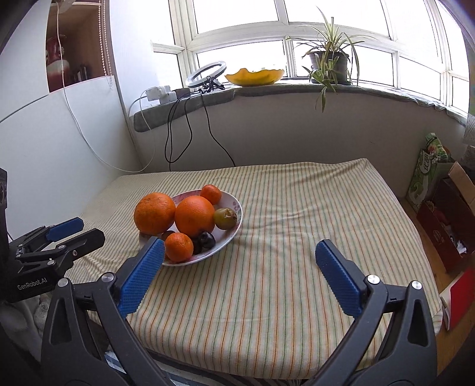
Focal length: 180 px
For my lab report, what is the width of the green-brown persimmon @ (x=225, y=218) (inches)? The green-brown persimmon @ (x=225, y=218) is roughly 1.4 in across.
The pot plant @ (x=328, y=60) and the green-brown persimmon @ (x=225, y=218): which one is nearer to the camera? Comparing the pot plant @ (x=328, y=60) with the green-brown persimmon @ (x=225, y=218), the nearer to the camera is the green-brown persimmon.
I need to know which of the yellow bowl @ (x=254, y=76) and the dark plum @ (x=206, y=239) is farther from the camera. In this photo, of the yellow bowl @ (x=254, y=76) and the dark plum @ (x=206, y=239), the more distant one is the yellow bowl.
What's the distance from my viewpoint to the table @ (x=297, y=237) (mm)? Looking through the camera, the table @ (x=297, y=237) is about 257 mm away.
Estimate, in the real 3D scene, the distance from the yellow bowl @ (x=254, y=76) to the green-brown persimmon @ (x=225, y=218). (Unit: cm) A straight line from the yellow bowl @ (x=254, y=76) to the green-brown persimmon @ (x=225, y=218) would be 43.4 cm long.
